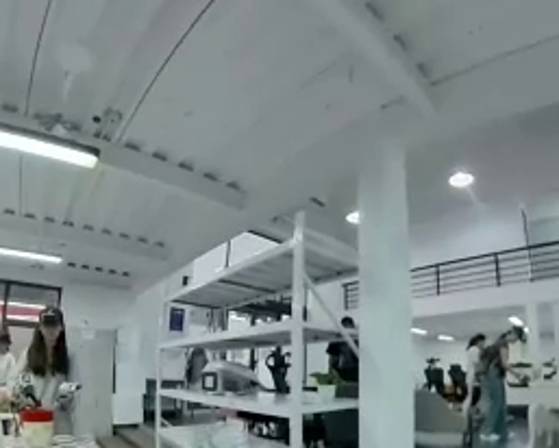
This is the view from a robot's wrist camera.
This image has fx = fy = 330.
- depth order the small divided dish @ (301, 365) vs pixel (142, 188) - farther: Not found.
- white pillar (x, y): (386, 327)
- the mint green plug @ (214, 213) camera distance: No mint green plug in this image.
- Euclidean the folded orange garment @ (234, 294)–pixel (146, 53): Not in view.
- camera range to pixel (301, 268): 161cm.
